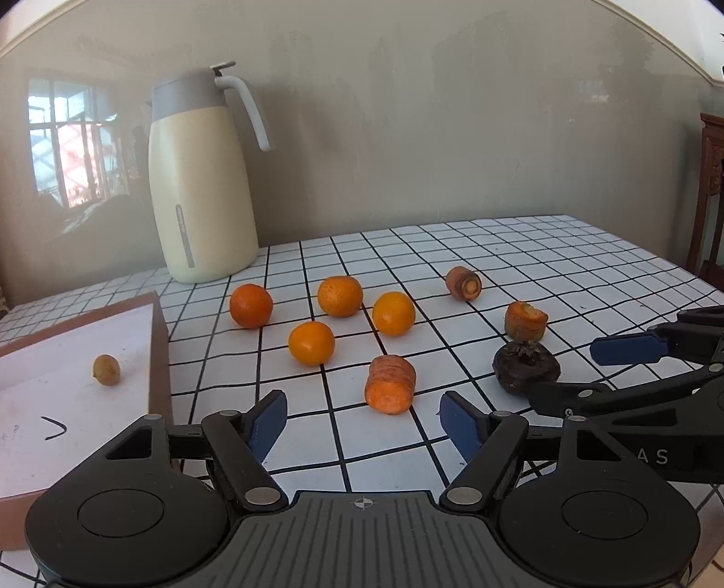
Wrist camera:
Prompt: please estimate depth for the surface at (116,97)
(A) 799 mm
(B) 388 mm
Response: (B) 388 mm

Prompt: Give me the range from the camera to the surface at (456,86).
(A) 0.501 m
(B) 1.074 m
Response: (A) 0.501 m

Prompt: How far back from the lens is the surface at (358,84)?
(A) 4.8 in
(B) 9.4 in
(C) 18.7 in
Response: (C) 18.7 in

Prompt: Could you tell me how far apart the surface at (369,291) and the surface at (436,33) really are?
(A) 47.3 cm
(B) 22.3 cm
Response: (A) 47.3 cm

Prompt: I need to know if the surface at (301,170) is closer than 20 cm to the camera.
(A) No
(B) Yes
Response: (A) No

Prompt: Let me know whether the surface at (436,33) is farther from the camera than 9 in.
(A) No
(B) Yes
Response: (B) Yes

